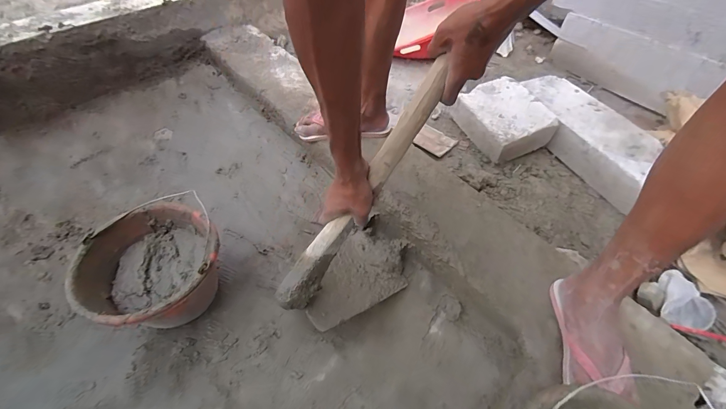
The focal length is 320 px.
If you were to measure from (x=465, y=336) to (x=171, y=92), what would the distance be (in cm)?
115.9

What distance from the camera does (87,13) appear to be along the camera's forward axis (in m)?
0.95

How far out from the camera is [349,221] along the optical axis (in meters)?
0.53

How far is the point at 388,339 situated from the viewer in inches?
25.46

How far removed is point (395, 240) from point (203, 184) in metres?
0.54

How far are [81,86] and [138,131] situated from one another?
236 mm

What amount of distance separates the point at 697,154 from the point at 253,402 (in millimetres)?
732

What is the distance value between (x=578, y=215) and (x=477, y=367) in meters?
0.48

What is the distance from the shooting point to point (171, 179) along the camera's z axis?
88.0 cm

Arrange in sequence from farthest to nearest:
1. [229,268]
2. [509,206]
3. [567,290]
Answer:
[509,206] → [229,268] → [567,290]

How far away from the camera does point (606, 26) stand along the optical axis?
110.4cm

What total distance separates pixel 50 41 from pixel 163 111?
0.32m

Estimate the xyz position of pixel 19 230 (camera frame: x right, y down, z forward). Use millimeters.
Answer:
(-823, 61, 773)

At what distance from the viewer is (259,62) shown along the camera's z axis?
107.6cm

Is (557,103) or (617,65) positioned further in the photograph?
(617,65)

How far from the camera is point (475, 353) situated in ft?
2.02

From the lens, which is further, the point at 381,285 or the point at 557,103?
the point at 557,103

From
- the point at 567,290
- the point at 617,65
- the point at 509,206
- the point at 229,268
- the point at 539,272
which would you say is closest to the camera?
the point at 567,290

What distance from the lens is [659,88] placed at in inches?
40.62

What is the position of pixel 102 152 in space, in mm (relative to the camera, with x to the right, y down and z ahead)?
(-752, -151, 931)

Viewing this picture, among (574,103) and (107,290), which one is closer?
(107,290)

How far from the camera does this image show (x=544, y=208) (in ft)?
2.68

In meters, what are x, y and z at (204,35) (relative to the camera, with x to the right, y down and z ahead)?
(-0.562, -0.600, 1.145)
